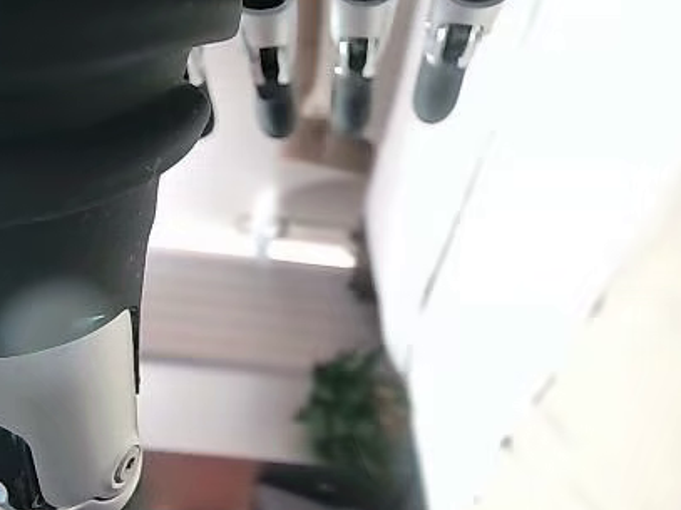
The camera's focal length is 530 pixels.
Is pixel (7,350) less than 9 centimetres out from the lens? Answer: Yes
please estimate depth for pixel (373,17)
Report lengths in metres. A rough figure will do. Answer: It's 0.15 metres away.
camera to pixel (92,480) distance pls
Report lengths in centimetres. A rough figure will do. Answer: Approximately 8 centimetres.
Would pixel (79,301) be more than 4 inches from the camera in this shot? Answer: No
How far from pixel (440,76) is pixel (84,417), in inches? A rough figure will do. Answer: roughly 5 inches
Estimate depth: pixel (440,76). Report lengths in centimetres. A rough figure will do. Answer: It's about 17 centimetres away.
